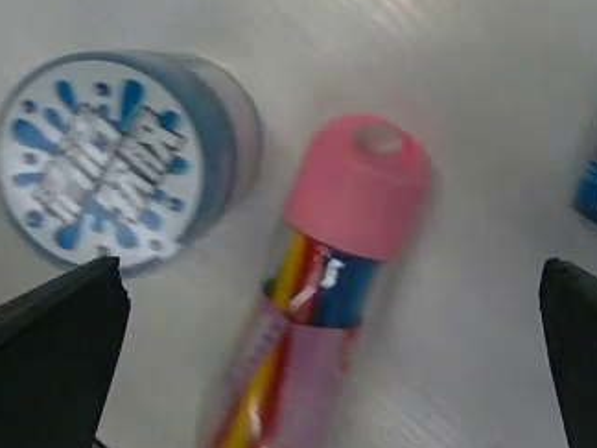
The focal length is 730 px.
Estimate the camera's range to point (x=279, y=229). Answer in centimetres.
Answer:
26.8 centimetres
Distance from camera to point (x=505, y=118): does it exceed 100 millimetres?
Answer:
Yes
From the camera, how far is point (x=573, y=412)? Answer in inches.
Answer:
4.9 inches
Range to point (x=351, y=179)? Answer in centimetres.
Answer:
22.6 centimetres
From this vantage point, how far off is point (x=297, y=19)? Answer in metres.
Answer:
0.251 metres
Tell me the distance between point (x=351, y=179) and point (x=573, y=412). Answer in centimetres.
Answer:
11.6 centimetres
